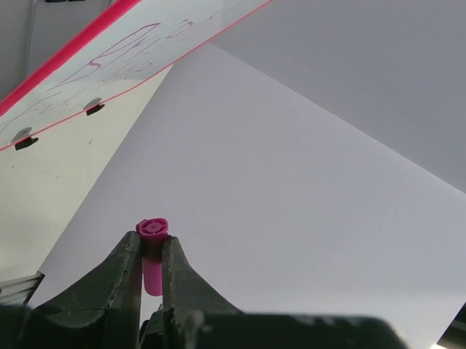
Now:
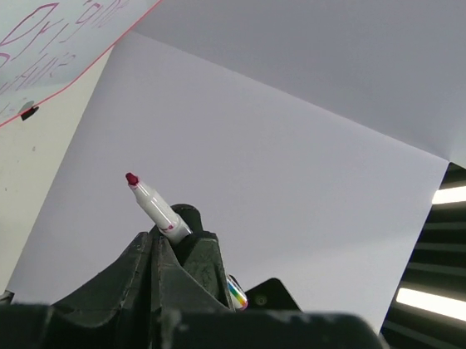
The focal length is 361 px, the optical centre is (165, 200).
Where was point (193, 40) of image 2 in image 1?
[262, 57]
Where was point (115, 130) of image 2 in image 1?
[168, 135]
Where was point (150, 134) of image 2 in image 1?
[203, 144]
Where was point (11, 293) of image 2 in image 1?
[42, 274]
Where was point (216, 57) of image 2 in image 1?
[282, 78]
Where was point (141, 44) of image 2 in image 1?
[209, 53]
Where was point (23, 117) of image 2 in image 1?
[88, 113]
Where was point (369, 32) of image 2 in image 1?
[455, 78]
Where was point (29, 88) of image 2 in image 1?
[103, 89]
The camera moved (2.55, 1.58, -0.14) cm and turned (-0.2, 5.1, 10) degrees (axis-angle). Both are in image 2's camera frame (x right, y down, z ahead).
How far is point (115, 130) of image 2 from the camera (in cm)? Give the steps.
Same point in image 1: (168, 135)
Lens distortion: small
Corrected for the turn = (168, 135) rotated by (0.2, -5.1, -10) degrees = (124, 137)
Shift in x = 124 - 115 = 9 px, too small to triangulate
Depth by eye: about 91.8 cm
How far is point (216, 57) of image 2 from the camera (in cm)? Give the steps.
Same point in image 1: (282, 78)
Lens distortion: small
Corrected for the turn = (282, 78) rotated by (0.2, -5.1, -10) degrees = (225, 64)
Shift in x = 225 - 216 = 9 px, too small to triangulate
Depth by eye: about 91.7 cm
